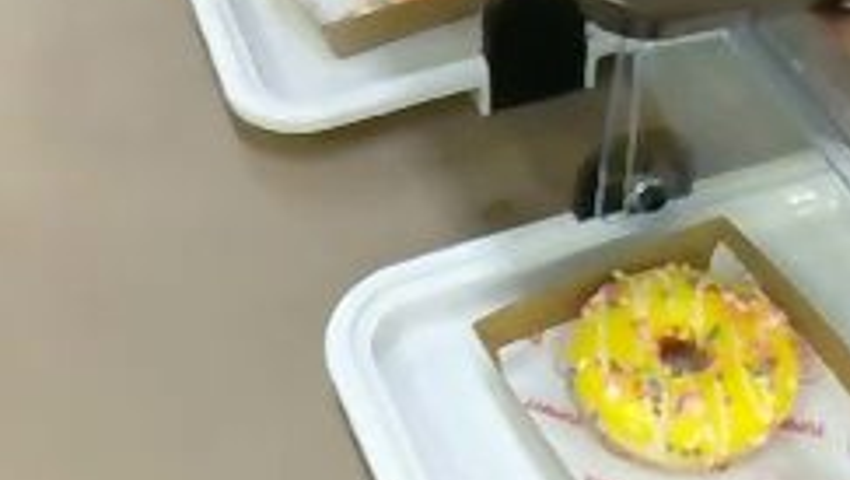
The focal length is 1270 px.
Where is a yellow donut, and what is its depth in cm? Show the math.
Position in the image: (683, 359)
Edge pixels: (573, 332), (792, 405)
Size in the image = sqrt((792 - 573)^2 + (405 - 332)^2) = 231 px
Real size: about 9.4 cm
Depth = focal length * real size / size in the image = 1270 * 9.4 / 231 = 51.7 cm
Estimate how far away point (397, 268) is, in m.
0.537
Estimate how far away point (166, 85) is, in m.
0.638
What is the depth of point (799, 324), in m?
0.535
